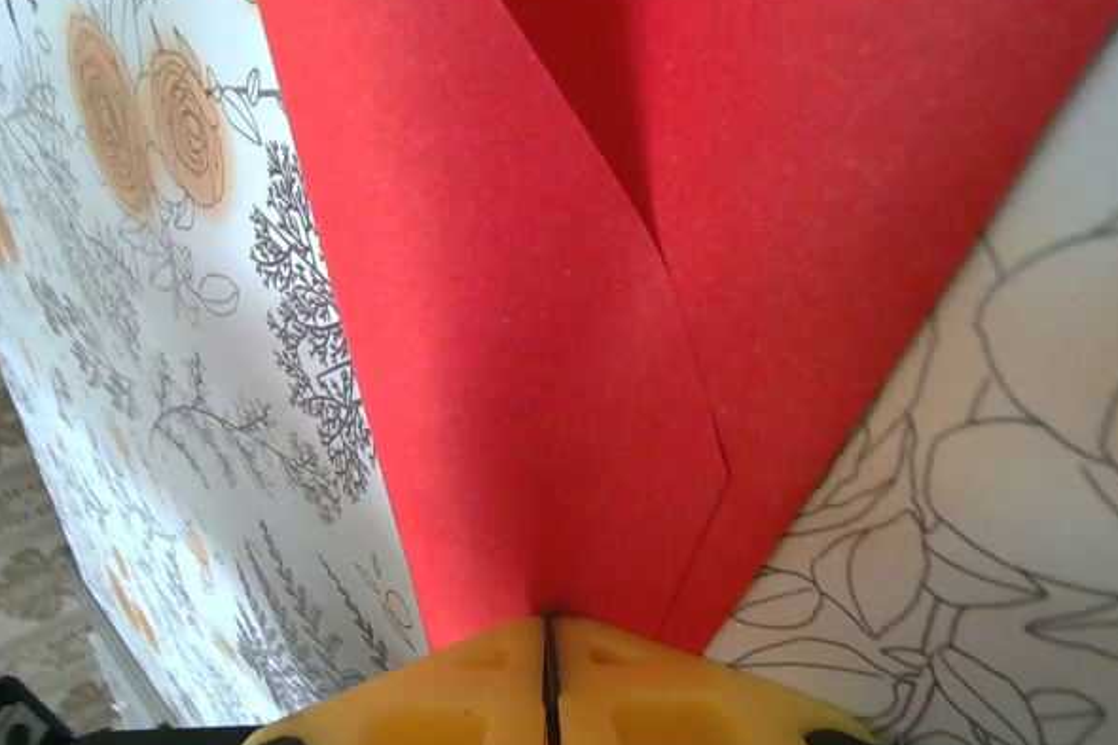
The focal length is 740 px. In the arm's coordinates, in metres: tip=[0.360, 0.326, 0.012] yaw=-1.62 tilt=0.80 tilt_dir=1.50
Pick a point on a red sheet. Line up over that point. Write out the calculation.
Red sheet: at (650, 177)
Where the gripper would land: (564, 642)
Offset right in the picture ≈ 0.013 m
Offset up in the picture ≈ 0.060 m
Picture right, in the arm's axes = (cos(yaw), sin(yaw)) = (cos(-1.62), sin(-1.62)) = (-0.049, -0.999)
Picture up, in the arm's axes = (-sin(yaw), cos(yaw)) = (0.999, -0.049)
Move = offset right × picture right + offset up × picture up = 0.013 × (-0.049, -0.999) + 0.060 × (0.999, -0.049) = (0.059, -0.016) m
Goal = tip + move = (0.360, 0.326) + (0.059, -0.016) = (0.419, 0.310) m
Distance to move = √(0.059² + (-0.016)²) = 0.061 m
Lined up already (within 0.02 m)? 0.061 ≥ 0.02, so no
